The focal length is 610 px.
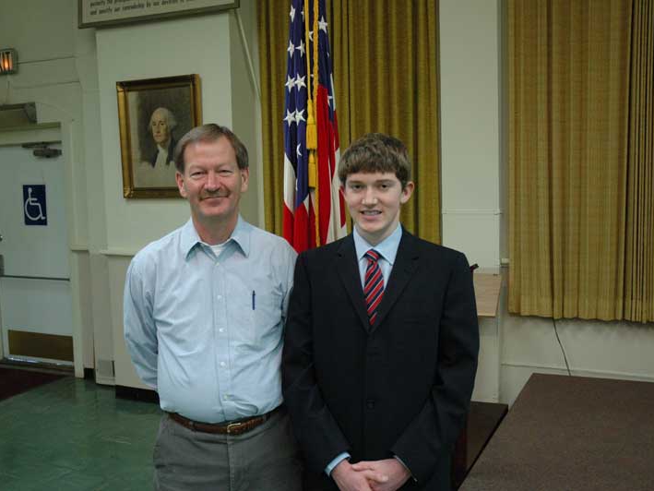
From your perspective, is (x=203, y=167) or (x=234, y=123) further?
(x=234, y=123)

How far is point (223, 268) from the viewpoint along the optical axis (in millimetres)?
1779

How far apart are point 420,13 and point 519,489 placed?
3156 mm

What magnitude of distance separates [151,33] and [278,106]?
3.72ft

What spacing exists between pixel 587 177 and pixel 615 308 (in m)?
0.85

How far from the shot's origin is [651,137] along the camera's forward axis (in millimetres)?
3660

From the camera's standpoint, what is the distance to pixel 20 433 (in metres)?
4.30

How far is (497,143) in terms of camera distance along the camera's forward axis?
3.96 meters

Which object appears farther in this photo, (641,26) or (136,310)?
(641,26)

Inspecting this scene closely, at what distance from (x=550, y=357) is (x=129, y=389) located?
3.30 m

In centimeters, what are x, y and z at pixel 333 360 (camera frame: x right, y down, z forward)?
(2, 32, 169)

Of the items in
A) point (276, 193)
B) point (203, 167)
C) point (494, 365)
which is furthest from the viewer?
point (276, 193)

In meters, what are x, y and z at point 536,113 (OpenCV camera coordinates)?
(1.35, -0.84, 3.93)

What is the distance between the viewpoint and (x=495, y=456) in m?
2.47

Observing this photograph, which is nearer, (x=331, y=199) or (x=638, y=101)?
(x=331, y=199)

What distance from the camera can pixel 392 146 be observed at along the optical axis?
171cm

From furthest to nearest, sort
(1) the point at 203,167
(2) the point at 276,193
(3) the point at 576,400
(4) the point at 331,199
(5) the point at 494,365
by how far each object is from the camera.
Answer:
(2) the point at 276,193 > (5) the point at 494,365 > (3) the point at 576,400 > (4) the point at 331,199 > (1) the point at 203,167

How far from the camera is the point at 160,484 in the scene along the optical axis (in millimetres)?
1772

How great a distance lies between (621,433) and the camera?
2.68 metres

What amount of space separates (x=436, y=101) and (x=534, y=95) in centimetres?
64

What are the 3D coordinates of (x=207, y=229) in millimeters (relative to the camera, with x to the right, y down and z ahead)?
(-350, -47, 1778)

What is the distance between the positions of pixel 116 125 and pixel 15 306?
2362 mm

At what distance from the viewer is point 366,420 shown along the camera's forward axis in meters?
1.64
